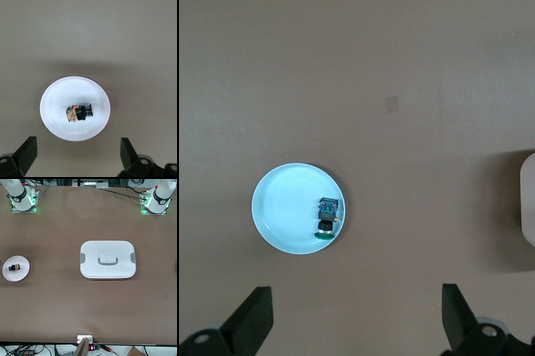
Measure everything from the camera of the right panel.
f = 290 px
tool tip to the blue plate at column 299, row 208 along axis	41.8 cm
the blue plate at column 299, row 208 side-to-side offset	14.8 cm left
